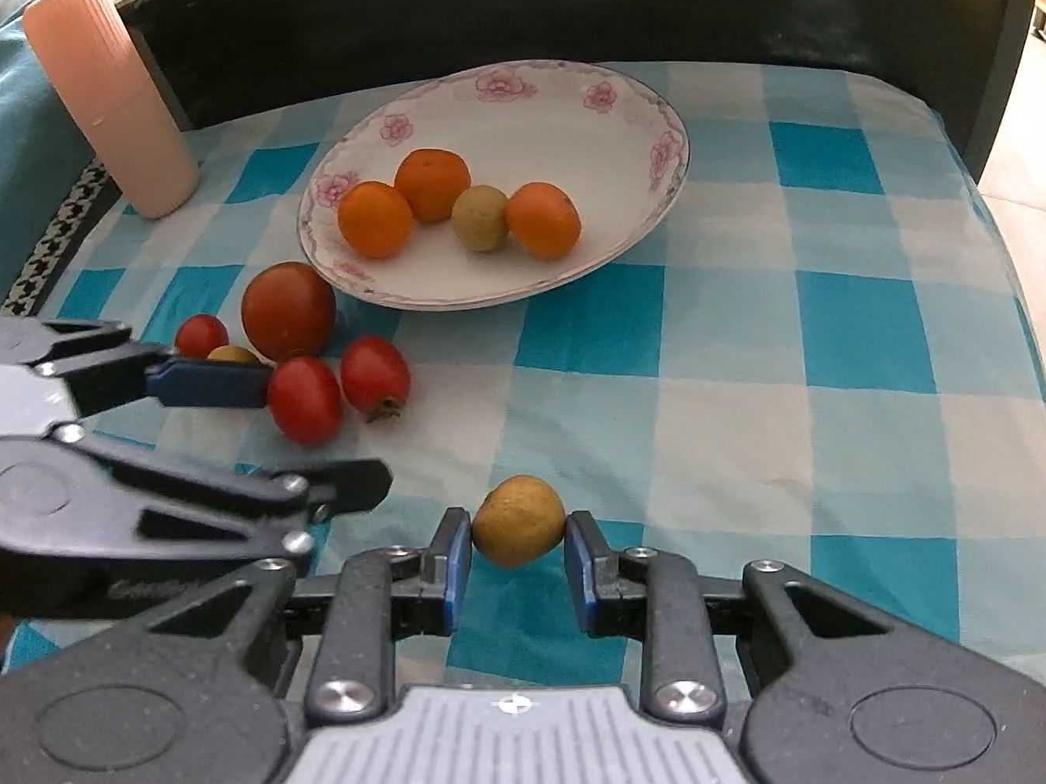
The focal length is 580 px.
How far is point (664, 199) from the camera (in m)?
0.213
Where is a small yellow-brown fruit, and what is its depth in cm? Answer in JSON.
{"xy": [519, 520], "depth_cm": 13.7}
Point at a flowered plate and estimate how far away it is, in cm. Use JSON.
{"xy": [621, 105], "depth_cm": 26.7}
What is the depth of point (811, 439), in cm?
18.4
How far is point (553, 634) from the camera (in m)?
0.170
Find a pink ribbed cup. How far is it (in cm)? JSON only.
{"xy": [109, 97], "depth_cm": 26.1}
